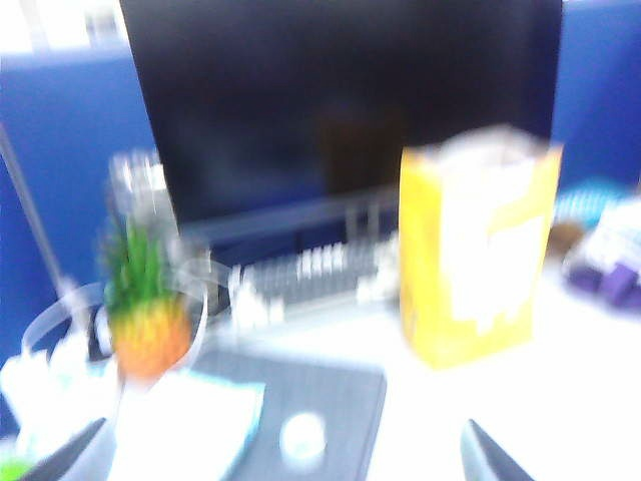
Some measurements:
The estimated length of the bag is twenty-nine centimetres.
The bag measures seventeen centimetres across.
